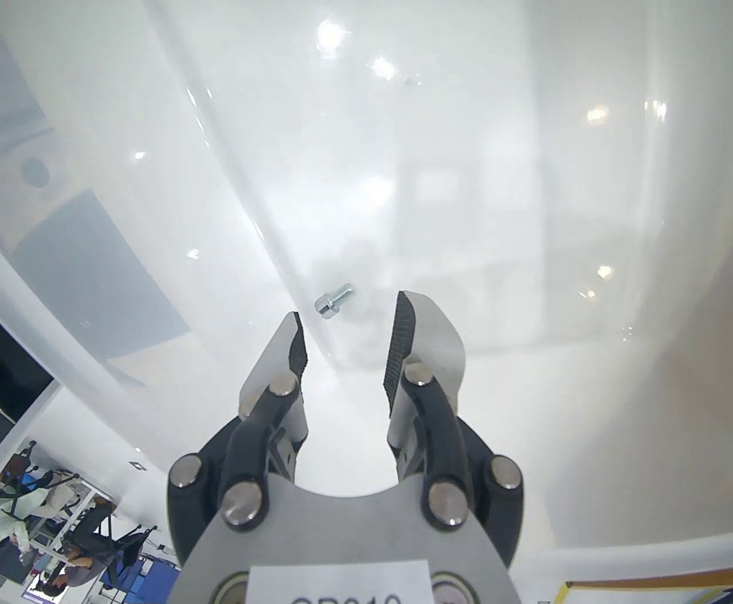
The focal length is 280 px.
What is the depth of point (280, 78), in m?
0.11
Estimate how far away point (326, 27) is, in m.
0.10
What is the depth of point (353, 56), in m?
0.10
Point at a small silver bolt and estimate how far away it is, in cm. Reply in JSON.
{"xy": [335, 300], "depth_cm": 16.1}
